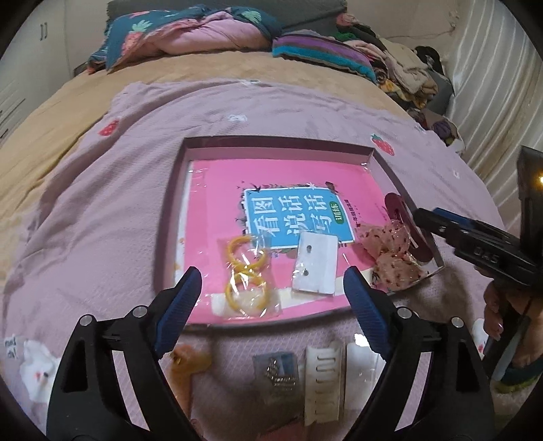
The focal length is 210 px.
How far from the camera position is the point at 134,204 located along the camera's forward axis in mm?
207

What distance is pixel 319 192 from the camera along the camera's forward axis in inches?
10.52

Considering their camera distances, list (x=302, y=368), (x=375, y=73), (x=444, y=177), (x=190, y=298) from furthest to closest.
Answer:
(x=375, y=73)
(x=444, y=177)
(x=302, y=368)
(x=190, y=298)

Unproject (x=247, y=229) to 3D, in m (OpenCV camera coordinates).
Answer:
(-0.025, 0.014, 0.217)

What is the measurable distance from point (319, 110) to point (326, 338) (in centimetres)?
45.0

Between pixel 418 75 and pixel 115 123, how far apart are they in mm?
1914

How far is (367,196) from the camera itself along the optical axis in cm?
28.4

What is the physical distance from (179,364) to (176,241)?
12.0cm

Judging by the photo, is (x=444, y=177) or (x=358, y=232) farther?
(x=444, y=177)

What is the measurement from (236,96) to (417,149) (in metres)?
0.470

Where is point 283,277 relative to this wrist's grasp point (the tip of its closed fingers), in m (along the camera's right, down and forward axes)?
(0.013, 0.023, 0.062)

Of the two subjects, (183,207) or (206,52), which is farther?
(206,52)

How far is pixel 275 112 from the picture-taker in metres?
0.382

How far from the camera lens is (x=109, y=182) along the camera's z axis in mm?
216

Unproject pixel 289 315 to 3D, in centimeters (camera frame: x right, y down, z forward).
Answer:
(1.7, 8.7, 16.8)

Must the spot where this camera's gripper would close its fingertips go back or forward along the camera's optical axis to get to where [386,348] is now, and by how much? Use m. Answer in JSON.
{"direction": "back", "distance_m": 0.070}

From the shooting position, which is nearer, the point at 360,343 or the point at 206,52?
the point at 360,343

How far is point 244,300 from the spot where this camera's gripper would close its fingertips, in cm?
5.5

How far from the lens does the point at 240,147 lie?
0.909 feet

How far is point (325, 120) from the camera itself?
402mm

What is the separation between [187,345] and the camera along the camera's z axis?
13.9 centimetres

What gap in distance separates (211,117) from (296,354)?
1.210 feet

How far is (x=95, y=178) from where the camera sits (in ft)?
0.664

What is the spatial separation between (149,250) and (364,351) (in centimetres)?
23.3

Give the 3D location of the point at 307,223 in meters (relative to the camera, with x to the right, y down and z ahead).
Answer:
(0.042, 0.008, 0.233)

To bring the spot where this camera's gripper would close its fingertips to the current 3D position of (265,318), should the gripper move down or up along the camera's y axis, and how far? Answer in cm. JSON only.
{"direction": "down", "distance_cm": 5.1}

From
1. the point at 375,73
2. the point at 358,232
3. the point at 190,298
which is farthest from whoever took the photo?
the point at 375,73
